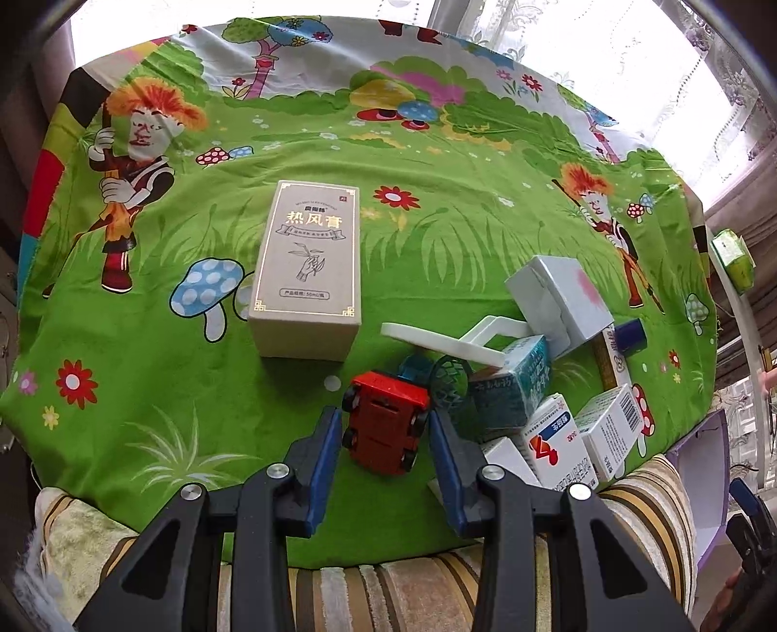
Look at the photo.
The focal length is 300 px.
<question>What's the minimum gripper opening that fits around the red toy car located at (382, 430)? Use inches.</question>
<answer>~1.4 inches</answer>
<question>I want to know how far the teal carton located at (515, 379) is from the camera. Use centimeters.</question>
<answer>~12.9 centimeters</answer>
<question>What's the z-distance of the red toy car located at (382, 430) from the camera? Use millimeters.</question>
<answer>~135 millimeters</answer>
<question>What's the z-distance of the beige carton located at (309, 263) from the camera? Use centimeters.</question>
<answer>~13.8 centimeters</answer>
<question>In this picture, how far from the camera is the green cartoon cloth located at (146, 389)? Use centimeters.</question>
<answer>~13.2 centimeters</answer>
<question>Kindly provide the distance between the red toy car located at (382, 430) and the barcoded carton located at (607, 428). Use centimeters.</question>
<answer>~14.7 centimeters</answer>
